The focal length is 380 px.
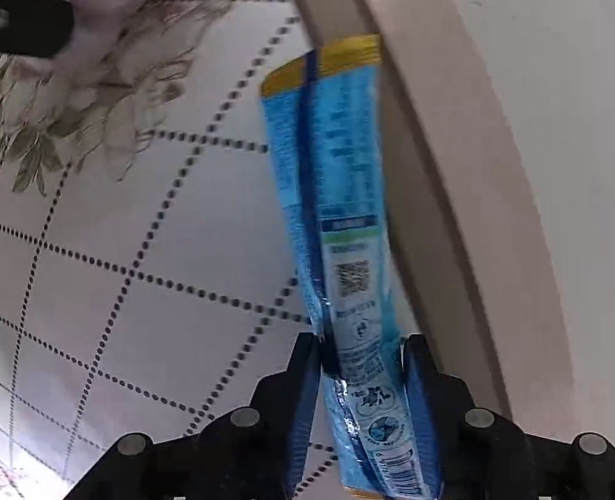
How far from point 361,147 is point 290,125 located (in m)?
0.02

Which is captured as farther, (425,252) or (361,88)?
(425,252)

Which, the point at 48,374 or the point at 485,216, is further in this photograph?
the point at 48,374

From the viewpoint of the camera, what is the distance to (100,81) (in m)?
0.14

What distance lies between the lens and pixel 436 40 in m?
0.11

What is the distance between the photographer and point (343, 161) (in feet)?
0.33

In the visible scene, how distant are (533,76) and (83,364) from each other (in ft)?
0.79

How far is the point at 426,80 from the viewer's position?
11.4cm

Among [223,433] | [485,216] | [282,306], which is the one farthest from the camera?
[282,306]

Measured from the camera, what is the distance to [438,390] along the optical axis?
0.08 meters

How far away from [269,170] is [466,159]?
0.07m

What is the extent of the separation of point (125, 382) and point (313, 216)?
0.13m

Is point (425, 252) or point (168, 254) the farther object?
point (168, 254)

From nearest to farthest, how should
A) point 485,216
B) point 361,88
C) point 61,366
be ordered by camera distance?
point 361,88 < point 485,216 < point 61,366

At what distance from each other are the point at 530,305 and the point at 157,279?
0.479 ft

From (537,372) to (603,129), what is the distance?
0.10 m

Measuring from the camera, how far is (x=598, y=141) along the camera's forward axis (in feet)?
0.34

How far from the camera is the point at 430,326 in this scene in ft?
0.42

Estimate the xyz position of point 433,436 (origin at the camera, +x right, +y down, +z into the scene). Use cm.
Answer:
(2.4, 3.8, 6.6)

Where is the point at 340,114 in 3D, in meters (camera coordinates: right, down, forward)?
(0.008, -0.037, 0.098)

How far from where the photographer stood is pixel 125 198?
0.477 feet

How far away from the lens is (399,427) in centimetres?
11.1

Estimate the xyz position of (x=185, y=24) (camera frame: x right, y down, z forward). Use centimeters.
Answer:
(-5.2, -8.9, 12.8)
